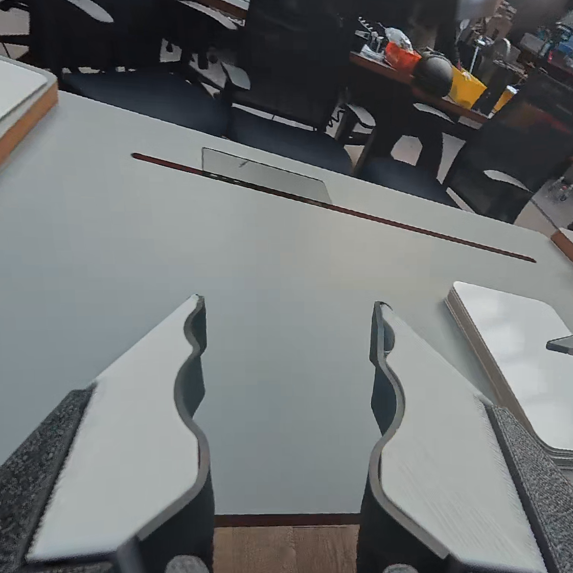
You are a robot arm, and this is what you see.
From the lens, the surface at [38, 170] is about 23.6 inches away.
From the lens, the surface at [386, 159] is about 78.5 inches away.
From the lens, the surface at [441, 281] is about 30.2 inches away.
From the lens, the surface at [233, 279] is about 22.3 inches away.
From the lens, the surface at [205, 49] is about 68.6 inches away.
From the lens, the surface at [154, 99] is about 59.7 inches away.
